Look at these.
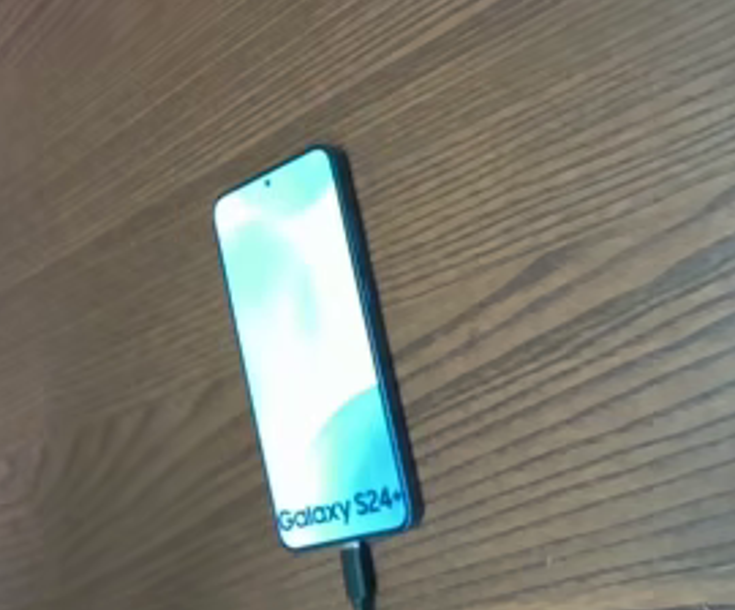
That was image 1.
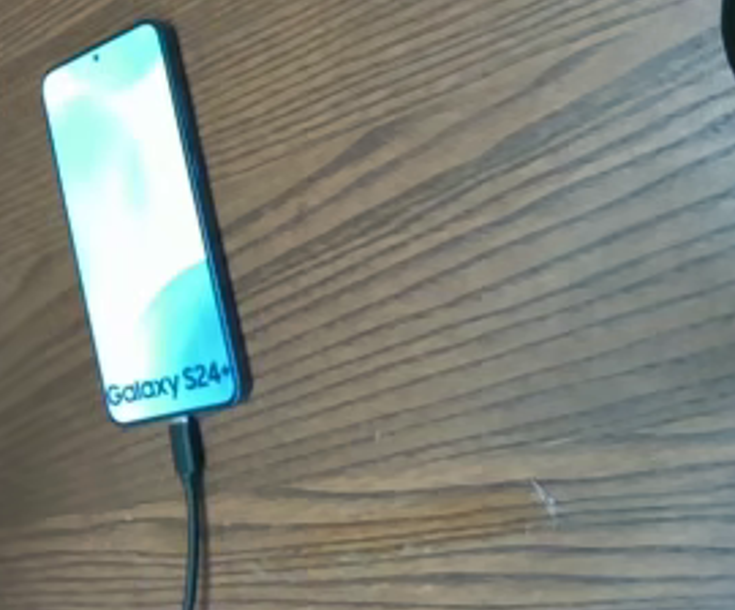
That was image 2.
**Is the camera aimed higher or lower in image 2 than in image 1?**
lower

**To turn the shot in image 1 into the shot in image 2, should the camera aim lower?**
yes

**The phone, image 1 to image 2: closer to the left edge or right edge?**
left edge

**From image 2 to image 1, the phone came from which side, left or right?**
left

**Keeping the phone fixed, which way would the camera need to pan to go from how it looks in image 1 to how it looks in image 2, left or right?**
right

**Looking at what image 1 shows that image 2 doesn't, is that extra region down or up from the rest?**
up

